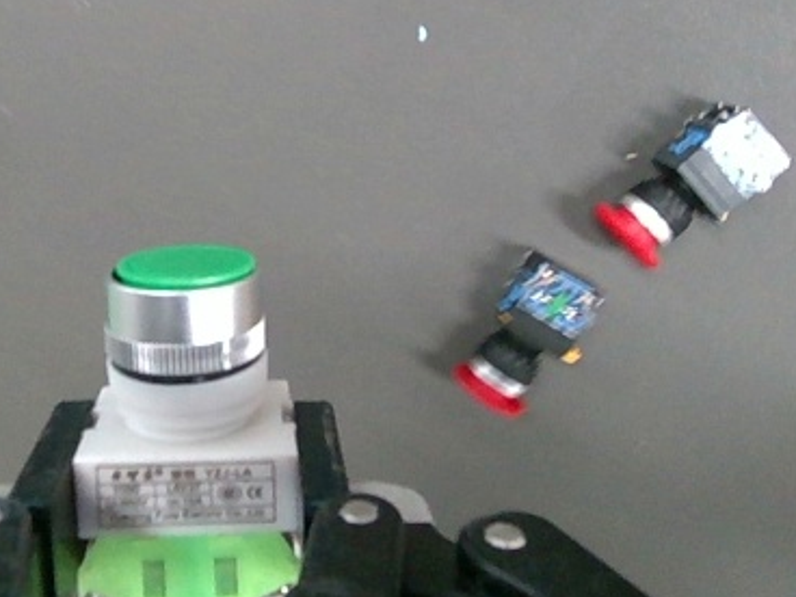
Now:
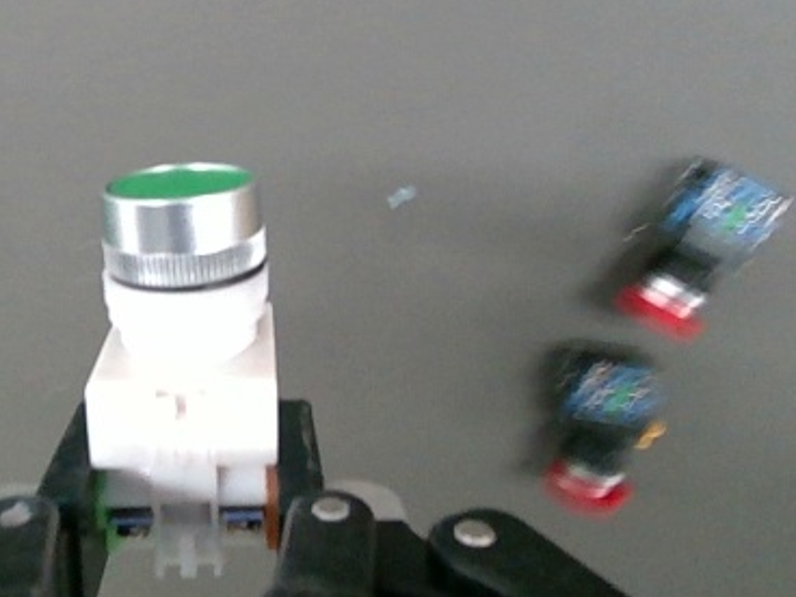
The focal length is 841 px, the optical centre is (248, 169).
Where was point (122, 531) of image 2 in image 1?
on the gripper
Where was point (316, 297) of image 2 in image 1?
[298, 109]
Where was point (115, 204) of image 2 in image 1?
moved
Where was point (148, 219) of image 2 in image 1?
moved
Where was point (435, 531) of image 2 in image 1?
on the gripper
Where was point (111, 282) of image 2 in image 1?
moved
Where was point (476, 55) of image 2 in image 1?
out of view
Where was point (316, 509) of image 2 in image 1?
on the gripper
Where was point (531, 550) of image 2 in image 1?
on the gripper
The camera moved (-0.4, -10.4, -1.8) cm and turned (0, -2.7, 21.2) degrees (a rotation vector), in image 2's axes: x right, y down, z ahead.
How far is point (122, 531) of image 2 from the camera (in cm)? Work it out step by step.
Same point in image 1: it moves with the camera, so can't triangulate
Estimated depth ≈ 13.9 cm
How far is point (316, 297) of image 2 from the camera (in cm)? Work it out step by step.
Same point in image 1: (298, 109)
Lens distortion: small
Without the rotation = (298, 109) rotated by (0, 2.7, -21.2) degrees = (312, 87)
Disparity in y = 87 − 297 = -210 px
Pixels from centre = 87 − 169 = -82 px
Depth = (focal length × move down − pixels from centre × move ahead) / disparity = (841 × (-10.4) − (-82) × (-1.8)) / (-210) = (-8746.4 − 147.6) / (-210) = -8894 / (-210) = 42.4 cm
